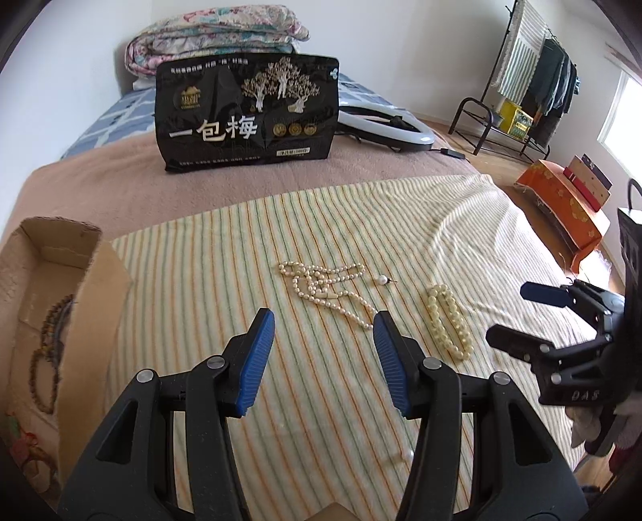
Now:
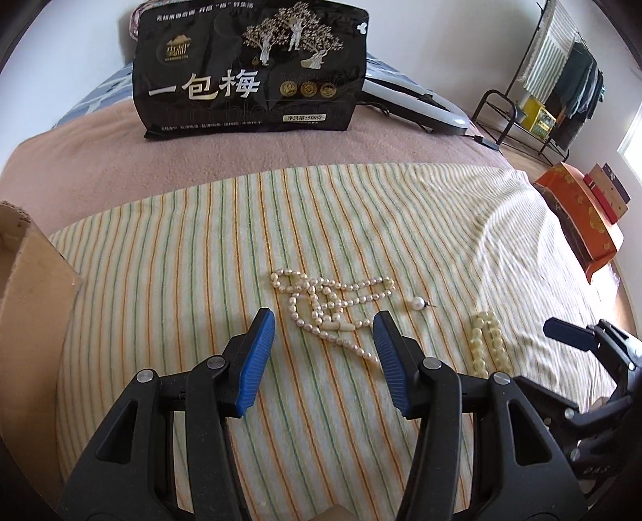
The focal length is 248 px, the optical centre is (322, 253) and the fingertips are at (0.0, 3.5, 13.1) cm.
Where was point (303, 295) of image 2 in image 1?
[301, 277]
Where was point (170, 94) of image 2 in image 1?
[187, 137]
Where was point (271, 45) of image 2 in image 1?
[264, 95]
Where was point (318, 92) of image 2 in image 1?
[302, 131]
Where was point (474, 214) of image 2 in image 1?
[432, 215]
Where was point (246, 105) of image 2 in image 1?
[248, 144]
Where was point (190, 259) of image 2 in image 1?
[221, 259]
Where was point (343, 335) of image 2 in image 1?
[330, 301]
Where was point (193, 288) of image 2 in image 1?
[225, 278]
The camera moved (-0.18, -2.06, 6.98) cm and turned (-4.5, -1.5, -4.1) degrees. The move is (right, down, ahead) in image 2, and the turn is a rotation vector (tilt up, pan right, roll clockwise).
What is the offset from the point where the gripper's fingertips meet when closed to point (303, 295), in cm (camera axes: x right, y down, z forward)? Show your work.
Match in image 1: (301, 277)
Lens distortion: small
Corrected for the turn = (301, 277) rotated by (4.5, 1.5, 4.1) degrees = (307, 256)
Shift in y = 256 − 295 = -39 px
Pixels from centre = 256 − 253 = 3 px
Depth = (focal length × move down − pixels from centre × move ahead) / shift = (248 × (-2.06) − 3 × 6.98) / (-39) = (-510.88 − 20.94) / (-39) = -531.82 / (-39) = 13.6 cm
Right of the camera = (x − centre x) × depth / focal length = (303 − 322) × 13.6 / 248 = -1.0 cm
Down from the camera = (y − centre y) × depth / focal length = (295 − 253) × 13.6 / 248 = 2.3 cm
From the fingertips = (right, down, depth) − fingertips = (-1.0, 2.3, 13.6) − (0.0, 3.5, 13.1) = (-1.0, -1.2, 0.5) cm
Would the fingertips close on that exact spot? maybe
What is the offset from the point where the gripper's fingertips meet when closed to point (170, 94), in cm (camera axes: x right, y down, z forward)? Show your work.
Match in image 1: (187, 137)
Lens distortion: too large to triangulate
Depth by eye ≈ 16.6 cm
Right of the camera ≈ -14.4 cm
Down from the camera ≈ -15.1 cm
From the fingertips = (right, down, depth) − fingertips = (-14.4, -15.1, 16.6) − (0.0, 3.5, 13.1) = (-14.4, -18.6, 3.5) cm
Would the fingertips close on that exact spot? no
